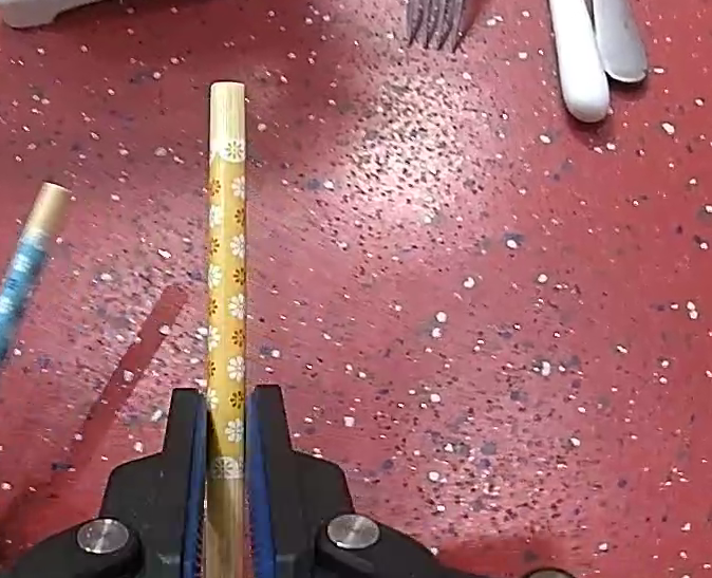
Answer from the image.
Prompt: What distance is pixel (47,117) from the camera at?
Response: 23.4 centimetres

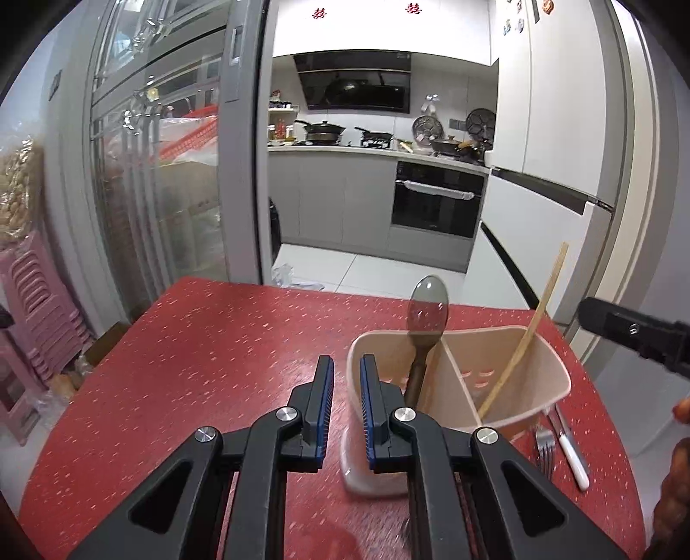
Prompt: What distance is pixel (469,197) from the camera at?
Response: 153.5 centimetres

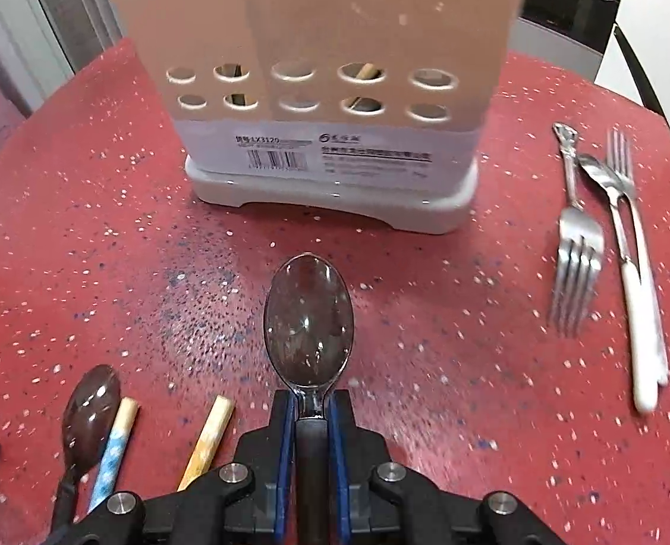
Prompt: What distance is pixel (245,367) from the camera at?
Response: 14.5 centimetres

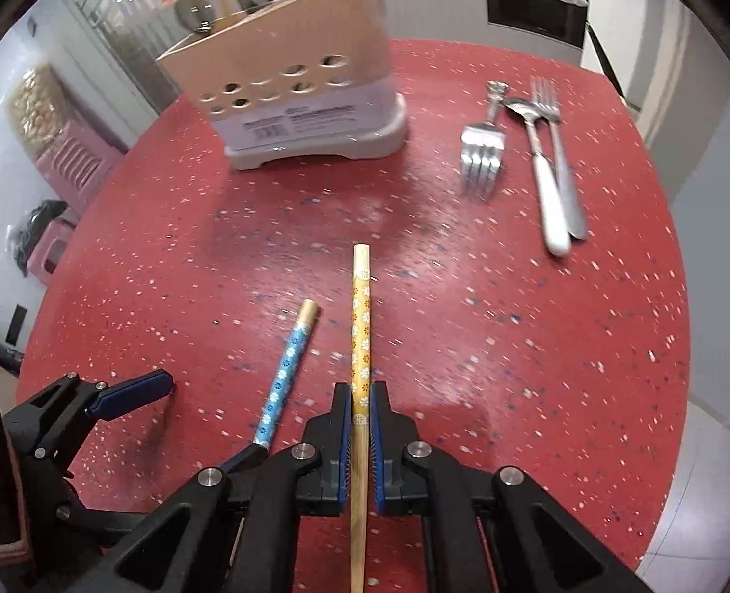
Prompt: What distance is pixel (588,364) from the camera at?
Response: 12.2 centimetres

